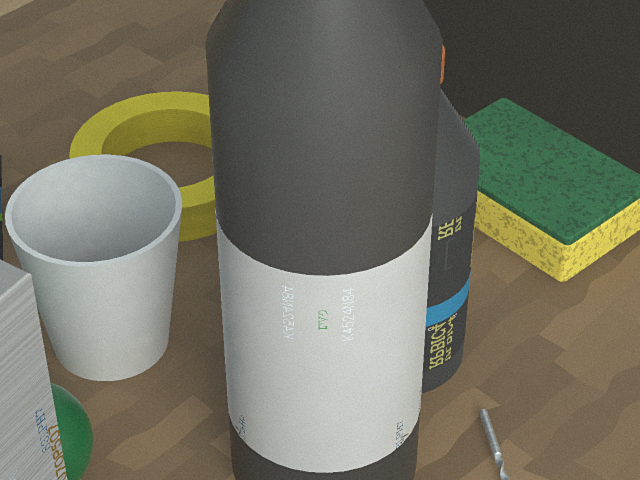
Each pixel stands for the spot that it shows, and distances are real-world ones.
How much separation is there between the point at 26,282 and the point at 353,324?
0.14 m

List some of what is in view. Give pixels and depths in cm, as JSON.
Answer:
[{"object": "sponge", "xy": [549, 191], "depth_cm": 79.2}]

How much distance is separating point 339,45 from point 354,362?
0.481ft

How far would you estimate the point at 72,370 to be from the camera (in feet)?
2.40

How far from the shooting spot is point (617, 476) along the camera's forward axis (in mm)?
683

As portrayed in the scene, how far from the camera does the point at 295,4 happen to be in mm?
502

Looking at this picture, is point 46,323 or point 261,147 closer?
point 261,147

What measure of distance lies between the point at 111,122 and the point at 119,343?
19.1 cm

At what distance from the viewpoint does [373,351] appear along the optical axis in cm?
59.2

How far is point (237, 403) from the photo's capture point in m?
0.64

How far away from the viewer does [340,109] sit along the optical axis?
20.01 inches

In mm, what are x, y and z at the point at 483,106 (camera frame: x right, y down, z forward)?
(140, -114, 1248)

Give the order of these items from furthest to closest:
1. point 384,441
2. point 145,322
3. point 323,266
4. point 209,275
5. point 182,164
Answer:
point 182,164, point 209,275, point 145,322, point 384,441, point 323,266

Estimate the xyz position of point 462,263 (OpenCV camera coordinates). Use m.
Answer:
(0.067, 0.011, 0.684)

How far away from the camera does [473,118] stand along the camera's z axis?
0.84 m

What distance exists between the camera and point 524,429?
70.5cm

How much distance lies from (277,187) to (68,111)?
1.317 feet

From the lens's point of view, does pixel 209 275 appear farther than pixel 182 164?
No
